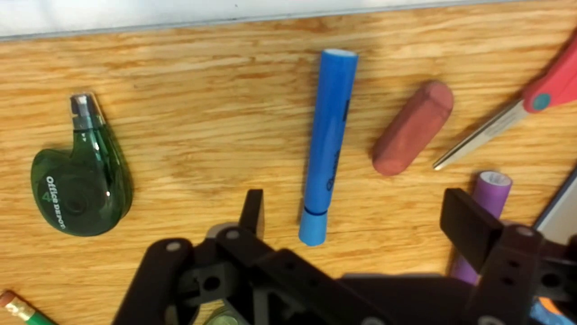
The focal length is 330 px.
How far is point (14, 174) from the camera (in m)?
0.196
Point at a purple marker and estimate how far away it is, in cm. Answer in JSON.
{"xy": [493, 184], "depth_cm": 19.4}
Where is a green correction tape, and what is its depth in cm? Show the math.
Pixel: (81, 177)
Endpoints: (32, 191), (119, 149)
Apparent size = sqrt((119 - 32)**2 + (191 - 149)**2) = 97 px
Real size ~ 5.3 cm
Depth = focal length * real size / apparent size = 330 * 5.3 / 97 = 18.0 cm
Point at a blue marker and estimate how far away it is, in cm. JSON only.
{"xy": [339, 60], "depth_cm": 15.3}
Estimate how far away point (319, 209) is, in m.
0.196
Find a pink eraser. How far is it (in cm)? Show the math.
Pixel: (421, 118)
Endpoints: (378, 172), (447, 85)
Apparent size = sqrt((447 - 378)**2 + (172 - 85)**2) = 111 px
Real size ~ 5.8 cm
Depth = focal length * real size / apparent size = 330 * 5.8 / 111 = 17.2 cm
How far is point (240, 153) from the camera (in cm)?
19.3
